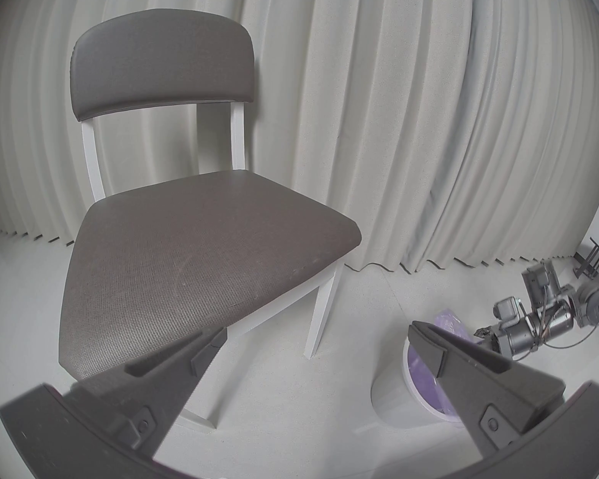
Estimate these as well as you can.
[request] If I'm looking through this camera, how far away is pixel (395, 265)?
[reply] around 832 millimeters
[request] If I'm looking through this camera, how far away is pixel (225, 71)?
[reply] around 335 millimeters
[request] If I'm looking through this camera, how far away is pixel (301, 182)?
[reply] around 696 millimeters
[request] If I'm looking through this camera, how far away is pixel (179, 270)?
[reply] around 172 millimeters
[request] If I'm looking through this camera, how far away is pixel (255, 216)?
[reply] around 273 millimeters
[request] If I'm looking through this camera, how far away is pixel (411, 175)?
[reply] around 644 millimeters
